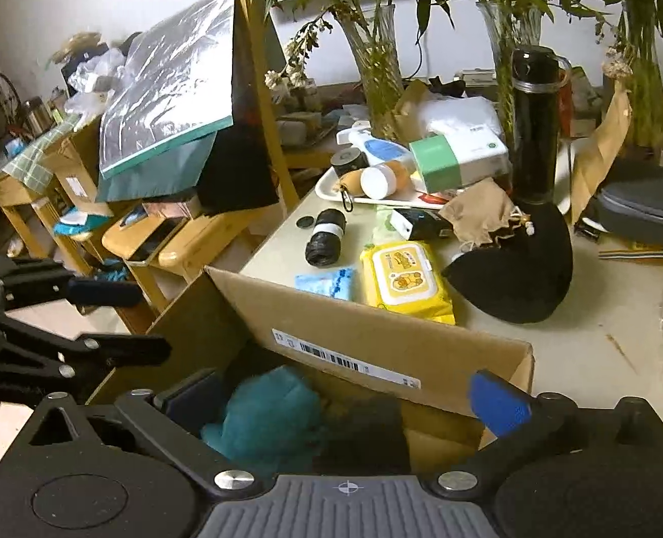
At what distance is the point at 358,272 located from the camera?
514mm

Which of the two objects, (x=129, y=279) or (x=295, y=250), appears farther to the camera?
(x=129, y=279)

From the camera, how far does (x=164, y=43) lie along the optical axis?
2.702 ft

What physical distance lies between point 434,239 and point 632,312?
0.921ft

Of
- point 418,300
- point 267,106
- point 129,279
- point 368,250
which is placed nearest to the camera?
point 418,300

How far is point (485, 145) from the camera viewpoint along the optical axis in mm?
499

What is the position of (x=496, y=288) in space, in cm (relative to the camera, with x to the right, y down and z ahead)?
(16.3, 1.8, 35.2)

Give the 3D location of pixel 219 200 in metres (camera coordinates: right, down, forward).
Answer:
(-0.245, -0.151, 0.798)

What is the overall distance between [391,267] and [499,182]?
0.243 metres

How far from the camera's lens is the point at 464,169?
0.508 metres

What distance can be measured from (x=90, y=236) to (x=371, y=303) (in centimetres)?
98.6

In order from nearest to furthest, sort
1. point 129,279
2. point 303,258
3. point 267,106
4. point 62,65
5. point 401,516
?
point 401,516 → point 303,258 → point 267,106 → point 129,279 → point 62,65

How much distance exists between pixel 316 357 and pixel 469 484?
0.820ft

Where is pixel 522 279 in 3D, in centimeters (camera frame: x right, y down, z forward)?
(18.2, 0.9, 33.2)

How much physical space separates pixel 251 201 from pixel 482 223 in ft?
1.777

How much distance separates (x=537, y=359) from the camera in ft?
1.132

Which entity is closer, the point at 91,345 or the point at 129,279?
the point at 91,345

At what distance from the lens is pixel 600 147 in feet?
1.367

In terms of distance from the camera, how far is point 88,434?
0.062 meters

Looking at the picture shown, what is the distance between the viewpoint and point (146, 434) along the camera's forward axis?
6.8 cm

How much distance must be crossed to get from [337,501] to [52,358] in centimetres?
16.0

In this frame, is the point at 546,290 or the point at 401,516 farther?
the point at 546,290

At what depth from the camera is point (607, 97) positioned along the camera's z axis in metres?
0.626
